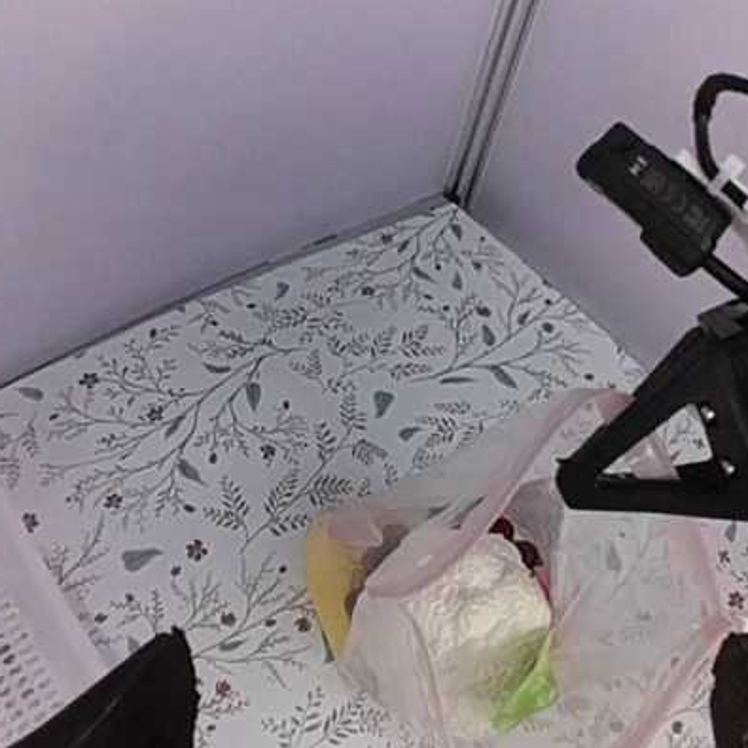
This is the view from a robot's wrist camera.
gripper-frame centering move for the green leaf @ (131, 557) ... 9.7 inches to the left, 9.5 inches down
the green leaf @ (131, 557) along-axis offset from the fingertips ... 10.2 inches
